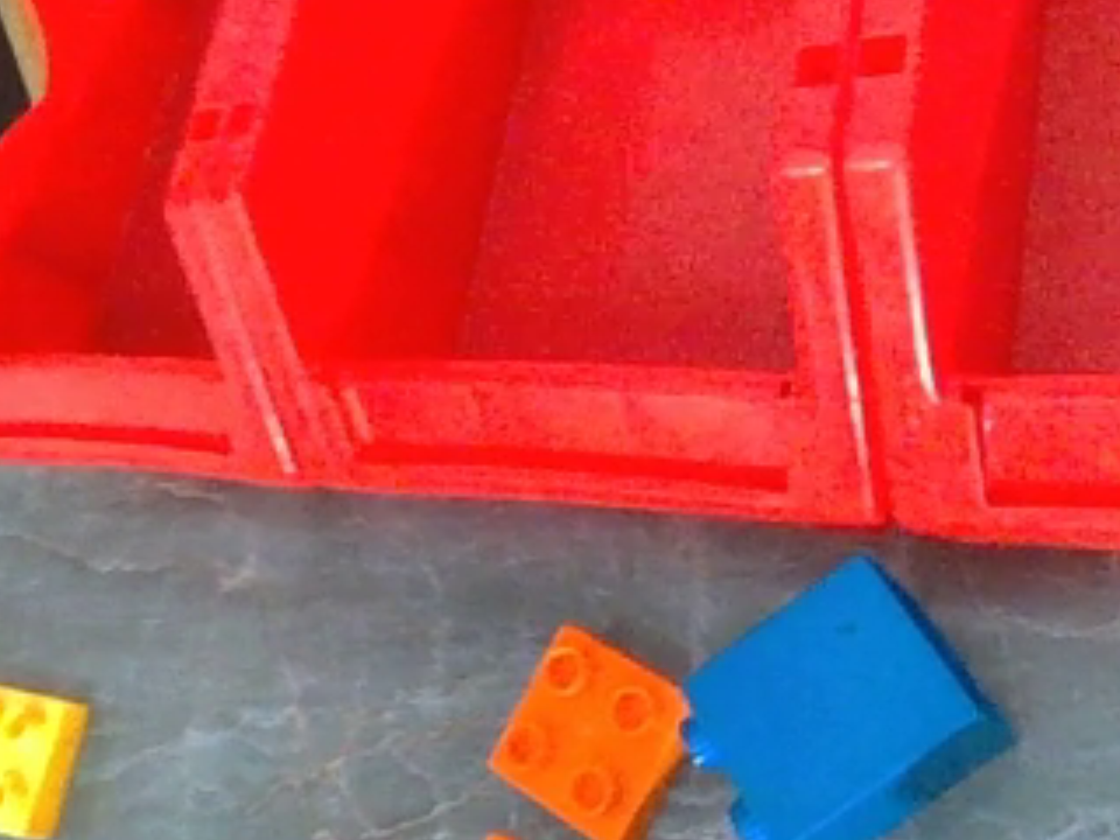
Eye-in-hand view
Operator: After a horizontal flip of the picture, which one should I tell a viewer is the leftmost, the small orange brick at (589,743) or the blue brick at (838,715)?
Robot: The blue brick.
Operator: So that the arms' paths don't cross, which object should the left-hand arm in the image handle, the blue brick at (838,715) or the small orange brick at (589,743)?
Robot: The small orange brick.
